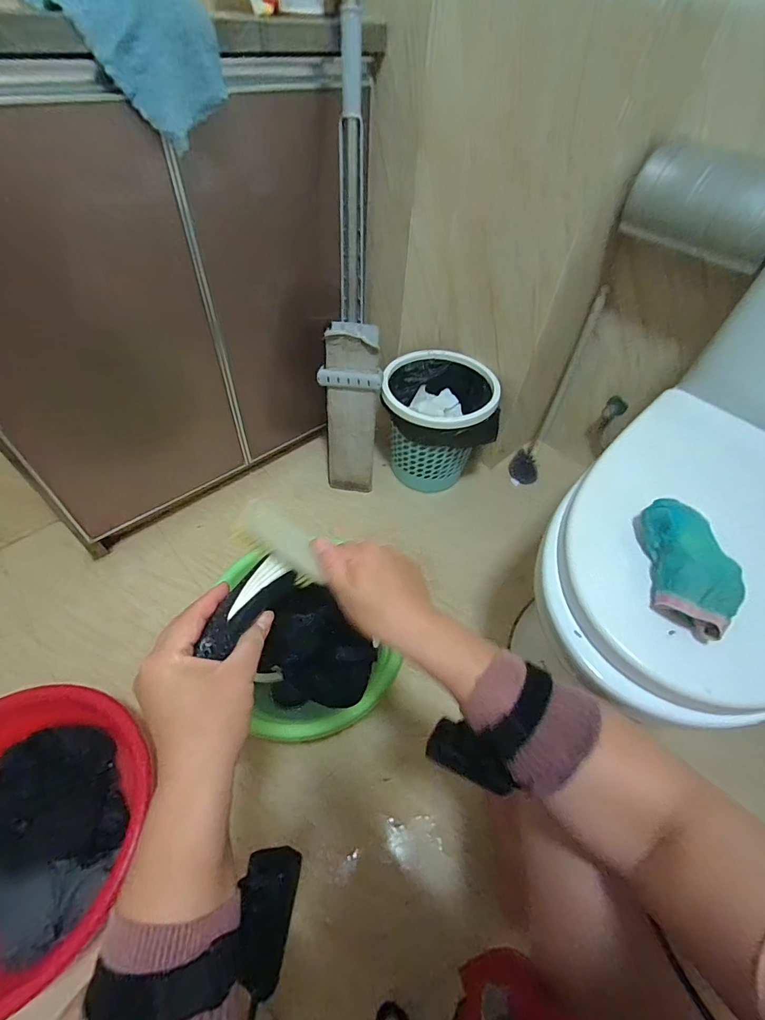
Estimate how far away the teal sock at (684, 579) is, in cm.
48.2
